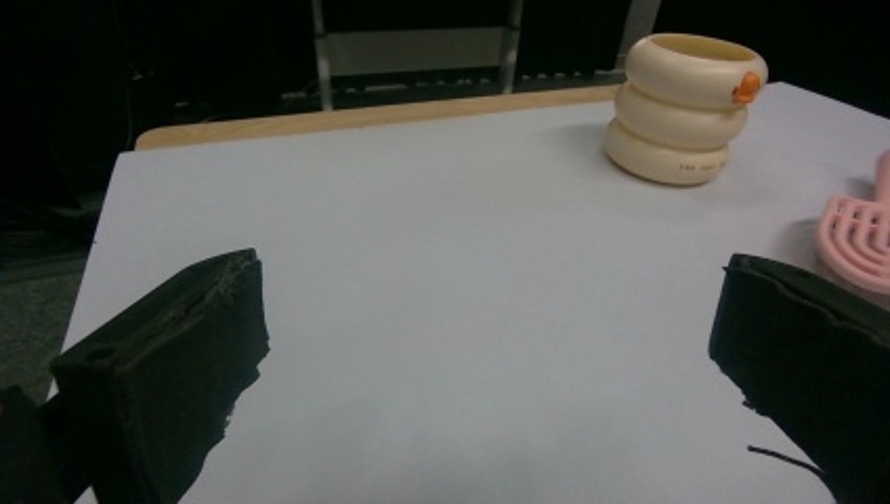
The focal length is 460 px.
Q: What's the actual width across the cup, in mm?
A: 98
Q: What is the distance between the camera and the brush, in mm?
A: 293
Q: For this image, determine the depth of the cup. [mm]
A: 338
